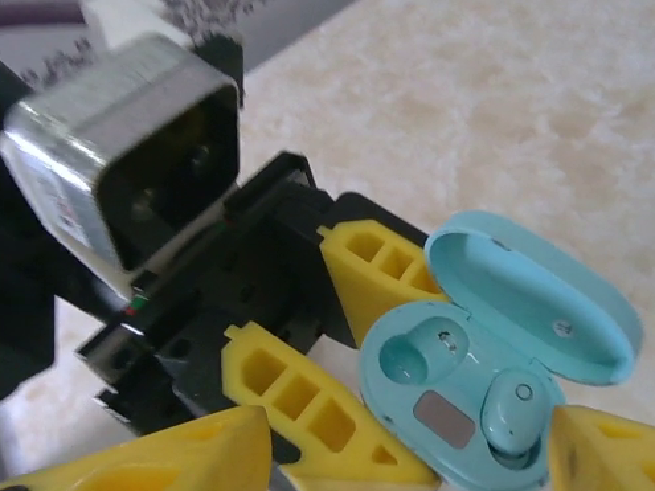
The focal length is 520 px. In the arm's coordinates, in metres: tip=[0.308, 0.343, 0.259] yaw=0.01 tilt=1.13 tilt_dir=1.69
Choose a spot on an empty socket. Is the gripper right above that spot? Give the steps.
Empty socket: pixel (414, 357)
Going straight down, the gripper lands at: (442, 480)
Offset right in the image ~ -0.006 m
Offset up in the image ~ 0.032 m
Image right, in the arm's axes = (cos(yaw), sin(yaw)) = (cos(0.01), sin(0.01)) = (1.000, 0.010)
Image up, in the arm's axes = (-sin(yaw), cos(yaw)) = (-0.010, 1.000)
Move = offset right * image right + offset up * image up = -0.006 * (1.000, 0.010) + 0.032 * (-0.010, 1.000) = (-0.006, 0.032) m
New position = tip + move = (0.308, 0.343) + (-0.006, 0.032) = (0.302, 0.375) m
Distance to move = sqrt((-0.006)**2 + 0.032**2) = 0.033 m
Lined up (within 0.02 m)? 0.033 >= 0.02, so no
